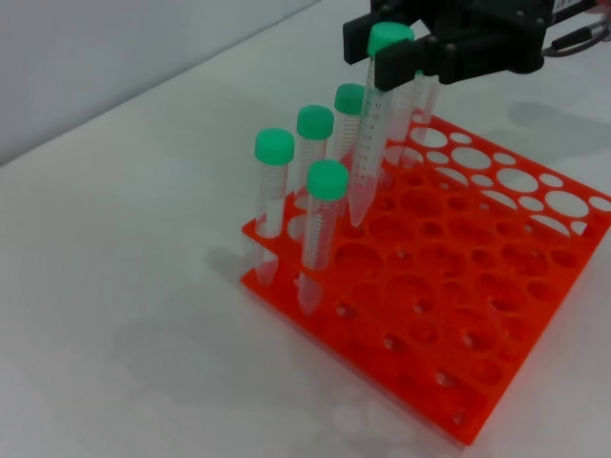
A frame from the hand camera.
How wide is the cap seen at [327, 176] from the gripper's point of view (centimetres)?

2.0 centimetres

